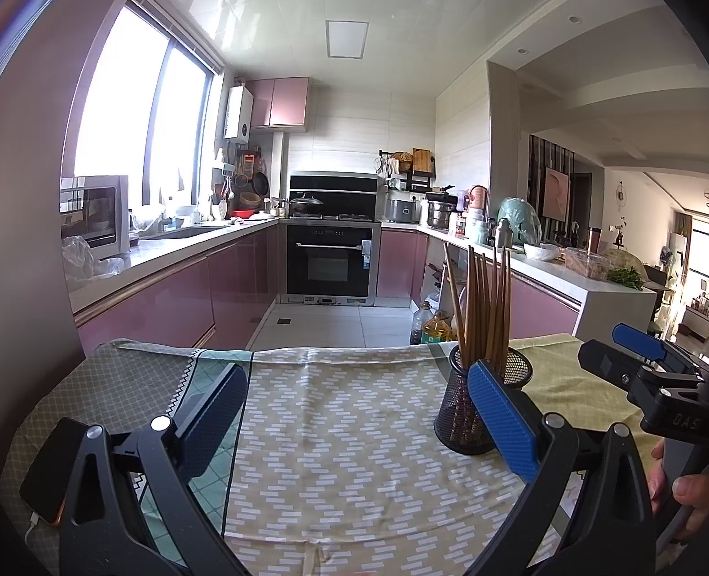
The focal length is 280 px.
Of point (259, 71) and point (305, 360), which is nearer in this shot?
point (305, 360)

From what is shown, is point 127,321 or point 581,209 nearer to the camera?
point 127,321

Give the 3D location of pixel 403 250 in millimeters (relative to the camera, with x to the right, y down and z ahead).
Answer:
(446, -341, 2459)

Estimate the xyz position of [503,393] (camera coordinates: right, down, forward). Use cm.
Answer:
(5.1, 3.7, 8.1)

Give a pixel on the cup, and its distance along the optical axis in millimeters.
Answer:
(463, 417), 234 millimeters

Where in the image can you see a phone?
(55, 471)

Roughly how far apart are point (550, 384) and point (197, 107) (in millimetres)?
2700

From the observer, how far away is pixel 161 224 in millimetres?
1232

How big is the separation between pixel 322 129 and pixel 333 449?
117.64 inches

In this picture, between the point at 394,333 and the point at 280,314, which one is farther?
the point at 280,314

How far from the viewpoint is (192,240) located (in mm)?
942

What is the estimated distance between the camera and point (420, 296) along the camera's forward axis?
2.37 m

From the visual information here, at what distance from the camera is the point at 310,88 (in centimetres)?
238.3

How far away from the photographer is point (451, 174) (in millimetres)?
2300

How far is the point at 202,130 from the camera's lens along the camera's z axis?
182.2cm

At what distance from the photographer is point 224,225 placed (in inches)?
64.28

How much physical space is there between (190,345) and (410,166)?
2632 mm

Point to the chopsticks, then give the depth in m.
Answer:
(483, 305), 0.288 m

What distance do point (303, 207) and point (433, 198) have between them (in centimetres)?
117.9

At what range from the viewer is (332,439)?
258 millimetres
